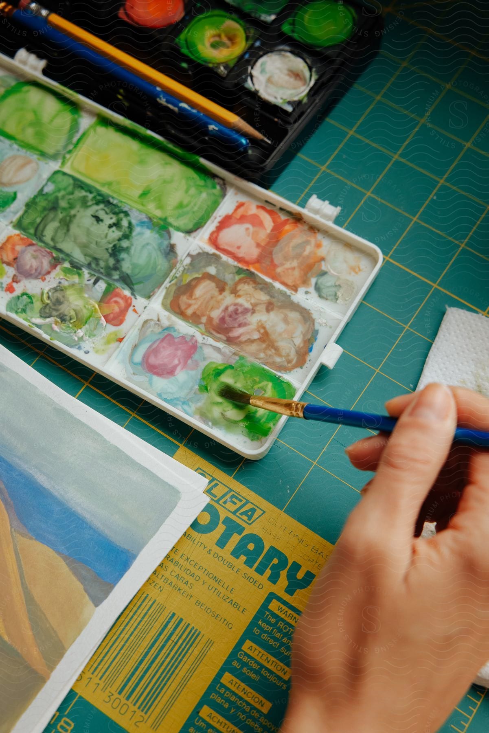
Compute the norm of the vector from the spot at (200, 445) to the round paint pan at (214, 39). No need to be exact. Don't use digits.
one hundred sixty-nine millimetres
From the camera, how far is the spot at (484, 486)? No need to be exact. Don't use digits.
three hundred three millimetres
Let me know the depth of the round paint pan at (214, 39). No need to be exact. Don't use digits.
three hundred ninety millimetres
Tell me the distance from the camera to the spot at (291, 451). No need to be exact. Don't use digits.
three hundred sixty-four millimetres
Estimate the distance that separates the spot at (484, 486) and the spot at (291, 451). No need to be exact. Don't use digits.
eighty-five millimetres
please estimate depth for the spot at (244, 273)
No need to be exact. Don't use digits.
three hundred seventy-five millimetres
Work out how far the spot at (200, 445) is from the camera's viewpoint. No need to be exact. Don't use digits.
three hundred sixty-six millimetres
